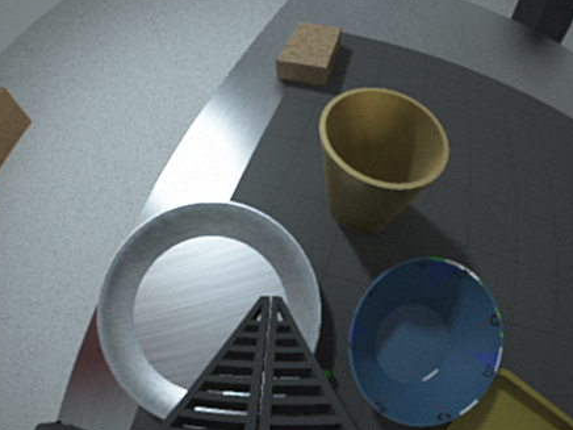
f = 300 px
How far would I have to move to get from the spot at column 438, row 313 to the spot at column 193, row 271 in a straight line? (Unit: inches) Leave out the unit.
7
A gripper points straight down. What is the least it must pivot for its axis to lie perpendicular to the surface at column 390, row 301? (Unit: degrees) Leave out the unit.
53
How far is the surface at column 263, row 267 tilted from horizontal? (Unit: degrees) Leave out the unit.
1
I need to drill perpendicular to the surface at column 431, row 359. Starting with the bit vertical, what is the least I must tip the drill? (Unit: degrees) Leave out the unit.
0
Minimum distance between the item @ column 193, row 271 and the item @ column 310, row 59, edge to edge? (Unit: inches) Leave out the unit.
6
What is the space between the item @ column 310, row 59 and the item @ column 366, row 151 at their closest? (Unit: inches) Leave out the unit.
4
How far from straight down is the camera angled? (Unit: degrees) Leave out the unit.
27
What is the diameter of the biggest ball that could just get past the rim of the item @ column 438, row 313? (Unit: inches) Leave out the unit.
4
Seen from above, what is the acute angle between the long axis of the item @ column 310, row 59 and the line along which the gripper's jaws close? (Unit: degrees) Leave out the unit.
73
